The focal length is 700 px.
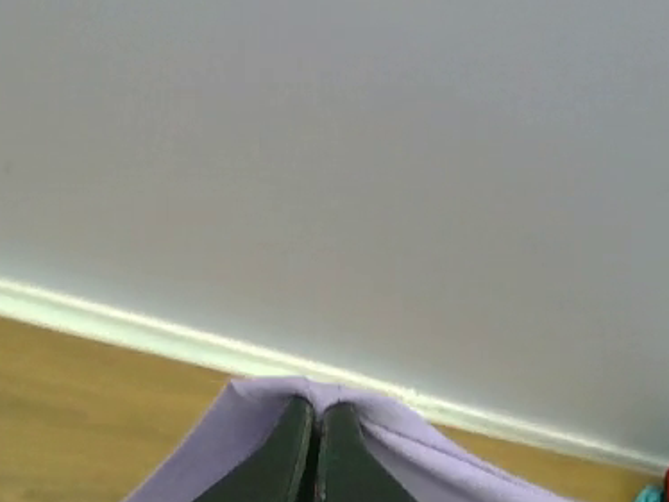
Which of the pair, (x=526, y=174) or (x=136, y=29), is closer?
(x=136, y=29)

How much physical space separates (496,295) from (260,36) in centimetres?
30.5

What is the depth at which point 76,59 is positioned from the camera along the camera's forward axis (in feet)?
1.43

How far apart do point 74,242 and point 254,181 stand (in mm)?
165

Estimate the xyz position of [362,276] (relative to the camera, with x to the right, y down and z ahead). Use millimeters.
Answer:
(23, 22, 589)

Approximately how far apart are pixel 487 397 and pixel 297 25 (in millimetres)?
466

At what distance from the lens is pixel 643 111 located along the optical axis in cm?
45.5

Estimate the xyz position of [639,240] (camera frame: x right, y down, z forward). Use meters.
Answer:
(0.239, -0.008, 0.546)

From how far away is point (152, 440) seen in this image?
56.7cm

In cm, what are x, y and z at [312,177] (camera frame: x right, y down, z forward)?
(-1.6, -5.1, 50.5)

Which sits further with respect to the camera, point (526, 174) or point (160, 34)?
point (526, 174)

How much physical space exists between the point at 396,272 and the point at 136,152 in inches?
8.86

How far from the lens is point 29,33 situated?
42.4cm

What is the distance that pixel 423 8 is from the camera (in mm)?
405

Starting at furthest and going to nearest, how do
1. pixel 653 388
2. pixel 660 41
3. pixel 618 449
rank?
pixel 618 449
pixel 653 388
pixel 660 41

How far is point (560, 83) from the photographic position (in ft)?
1.44

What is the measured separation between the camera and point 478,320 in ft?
2.07

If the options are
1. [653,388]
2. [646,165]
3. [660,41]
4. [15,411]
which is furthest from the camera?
[653,388]

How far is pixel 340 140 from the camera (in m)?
0.48

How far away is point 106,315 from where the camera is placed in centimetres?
62.1

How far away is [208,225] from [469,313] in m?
0.24

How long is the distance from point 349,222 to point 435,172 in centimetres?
7.9

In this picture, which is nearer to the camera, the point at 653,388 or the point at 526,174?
the point at 526,174
